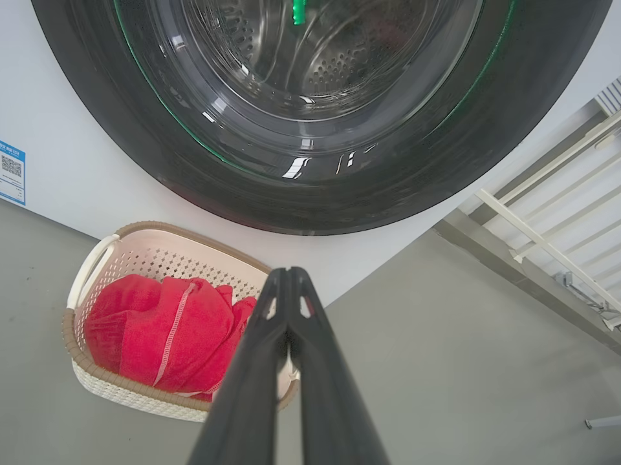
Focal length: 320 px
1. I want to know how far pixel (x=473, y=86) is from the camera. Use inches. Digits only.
11.8
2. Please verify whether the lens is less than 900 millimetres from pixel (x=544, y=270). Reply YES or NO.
NO
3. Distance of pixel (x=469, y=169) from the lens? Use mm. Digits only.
346
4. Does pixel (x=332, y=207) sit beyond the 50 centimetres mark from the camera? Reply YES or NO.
NO
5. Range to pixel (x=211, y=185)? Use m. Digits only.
0.362
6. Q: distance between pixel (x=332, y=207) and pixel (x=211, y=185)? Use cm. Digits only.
14.7
